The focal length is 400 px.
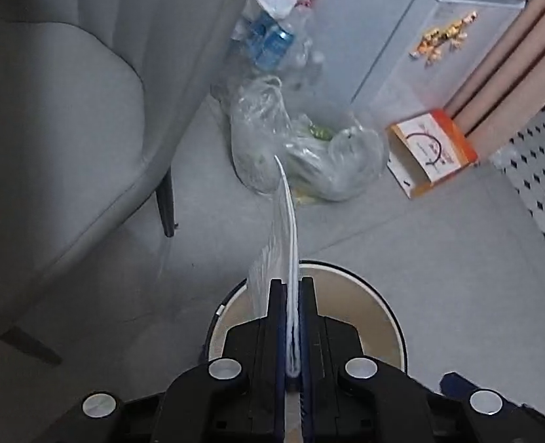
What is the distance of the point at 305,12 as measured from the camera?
883mm

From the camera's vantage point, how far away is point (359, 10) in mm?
844

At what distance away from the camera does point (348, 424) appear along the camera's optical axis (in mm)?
71

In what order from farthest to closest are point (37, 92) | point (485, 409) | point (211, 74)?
point (37, 92) → point (211, 74) → point (485, 409)

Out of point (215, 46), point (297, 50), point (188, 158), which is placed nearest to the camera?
point (215, 46)

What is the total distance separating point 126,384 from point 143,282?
22.6 cm

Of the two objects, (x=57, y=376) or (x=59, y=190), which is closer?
(x=59, y=190)

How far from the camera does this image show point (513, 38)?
917 millimetres

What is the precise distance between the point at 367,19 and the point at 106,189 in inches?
28.49

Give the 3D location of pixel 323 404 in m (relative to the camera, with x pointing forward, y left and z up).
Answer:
(0.076, -0.010, -0.037)

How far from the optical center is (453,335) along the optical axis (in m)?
0.98

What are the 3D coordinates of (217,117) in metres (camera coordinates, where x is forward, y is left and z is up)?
(1.073, 0.151, 0.283)

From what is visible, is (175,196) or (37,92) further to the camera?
(175,196)

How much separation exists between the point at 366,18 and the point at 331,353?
92.4cm

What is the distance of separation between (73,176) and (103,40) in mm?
245

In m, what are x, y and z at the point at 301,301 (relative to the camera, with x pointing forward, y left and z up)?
(0.108, -0.008, -0.022)

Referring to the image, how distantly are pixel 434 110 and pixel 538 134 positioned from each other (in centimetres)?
81.6

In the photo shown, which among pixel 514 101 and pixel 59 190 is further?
pixel 514 101

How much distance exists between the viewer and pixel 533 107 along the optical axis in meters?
0.98

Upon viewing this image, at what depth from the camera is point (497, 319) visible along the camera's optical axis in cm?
104.3

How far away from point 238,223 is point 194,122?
0.31 metres

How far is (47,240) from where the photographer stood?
39.0 cm

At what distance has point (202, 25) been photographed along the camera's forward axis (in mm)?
324
